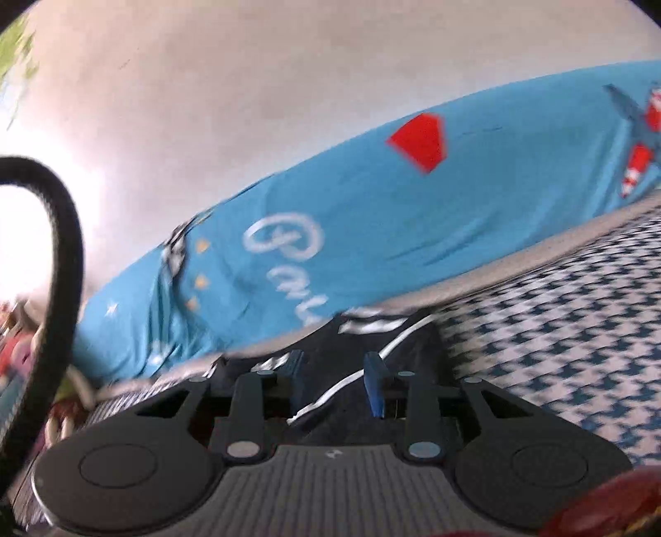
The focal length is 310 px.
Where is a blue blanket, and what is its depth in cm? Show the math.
Position in the image: (370, 220)
Opposite edges: (343, 143), (396, 295)
Size in pixels = sqrt((396 - 343)**2 + (295 - 143)**2) = 161 px
Physical size ~ 16.6 cm
Depth = focal length * physical size / size in pixels = 310 * 16.6 / 161 = 32.0 cm
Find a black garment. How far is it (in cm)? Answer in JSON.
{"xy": [334, 351], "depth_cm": 27.3}
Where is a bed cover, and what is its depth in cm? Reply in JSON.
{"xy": [568, 334], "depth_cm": 17.4}
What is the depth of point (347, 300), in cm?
32.5
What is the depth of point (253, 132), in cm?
35.2
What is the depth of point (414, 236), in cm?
29.1
